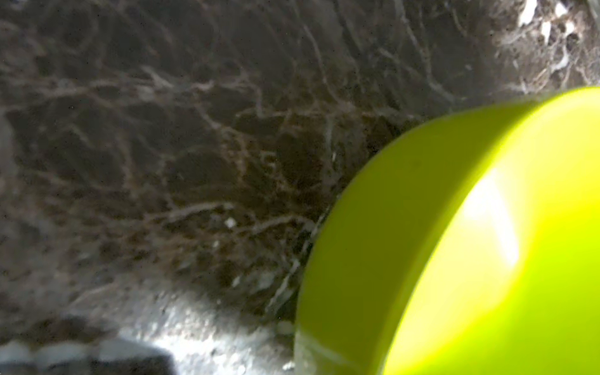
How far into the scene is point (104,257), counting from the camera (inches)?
3.6 in
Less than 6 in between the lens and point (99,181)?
Yes
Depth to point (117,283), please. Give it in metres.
0.095 m
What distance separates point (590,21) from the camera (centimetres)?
15.6 cm
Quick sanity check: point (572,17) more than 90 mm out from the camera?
Yes
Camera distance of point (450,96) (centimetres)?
12.8 cm
